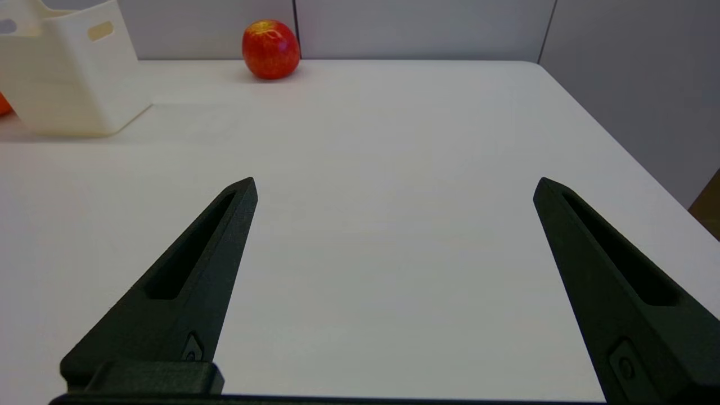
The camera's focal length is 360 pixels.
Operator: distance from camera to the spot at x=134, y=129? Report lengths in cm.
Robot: That's 44.2 centimeters.
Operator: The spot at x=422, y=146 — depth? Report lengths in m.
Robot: I'd estimate 0.406 meters.
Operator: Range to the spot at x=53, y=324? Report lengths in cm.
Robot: The depth is 24.0 centimeters.
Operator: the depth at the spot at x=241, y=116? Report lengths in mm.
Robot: The depth is 466 millimeters.
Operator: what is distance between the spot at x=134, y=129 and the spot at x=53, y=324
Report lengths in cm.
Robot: Around 27.5 centimeters.
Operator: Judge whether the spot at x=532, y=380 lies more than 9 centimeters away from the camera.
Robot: Yes
